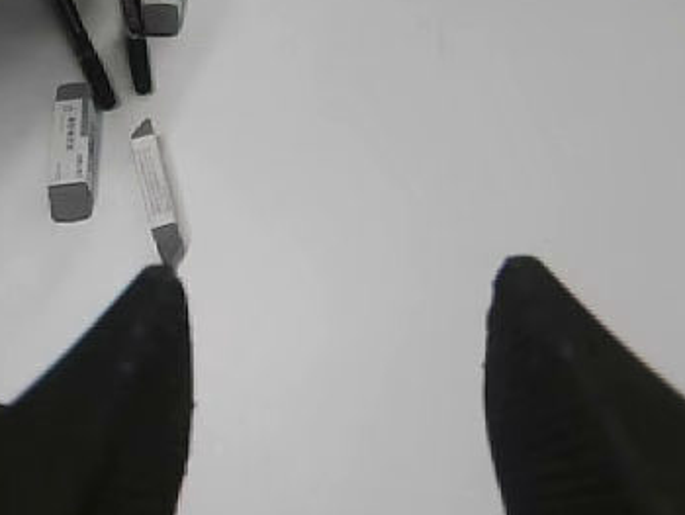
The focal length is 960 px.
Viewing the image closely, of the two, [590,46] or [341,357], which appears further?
[590,46]

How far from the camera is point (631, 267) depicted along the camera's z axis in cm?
36.0

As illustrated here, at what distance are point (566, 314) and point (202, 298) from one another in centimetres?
26.7

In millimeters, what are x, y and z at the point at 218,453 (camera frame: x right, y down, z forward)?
(-41, 64, 332)

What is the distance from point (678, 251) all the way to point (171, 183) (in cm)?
19.8

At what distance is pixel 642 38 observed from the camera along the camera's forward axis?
0.414m

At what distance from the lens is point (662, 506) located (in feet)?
0.239

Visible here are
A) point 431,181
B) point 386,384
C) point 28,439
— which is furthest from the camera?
point 431,181

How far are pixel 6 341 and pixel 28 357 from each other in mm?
11

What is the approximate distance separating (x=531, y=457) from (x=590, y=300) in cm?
26.0

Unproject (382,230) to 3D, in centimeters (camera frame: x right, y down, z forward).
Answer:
(1.5, -1.1, 37.0)

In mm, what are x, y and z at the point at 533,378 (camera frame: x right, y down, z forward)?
(20, 12, 102)

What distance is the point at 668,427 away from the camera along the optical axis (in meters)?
0.084

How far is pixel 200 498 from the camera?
12.83 inches

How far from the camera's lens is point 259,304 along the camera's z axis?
0.357m

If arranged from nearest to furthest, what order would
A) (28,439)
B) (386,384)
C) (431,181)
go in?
(28,439)
(386,384)
(431,181)

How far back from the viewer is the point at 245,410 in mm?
339

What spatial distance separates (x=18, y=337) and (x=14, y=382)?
0.017 m

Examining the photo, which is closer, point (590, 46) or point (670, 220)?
point (670, 220)

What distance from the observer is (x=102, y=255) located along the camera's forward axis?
0.369 m

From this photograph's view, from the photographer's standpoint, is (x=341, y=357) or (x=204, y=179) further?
(x=204, y=179)

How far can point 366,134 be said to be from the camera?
0.392 m
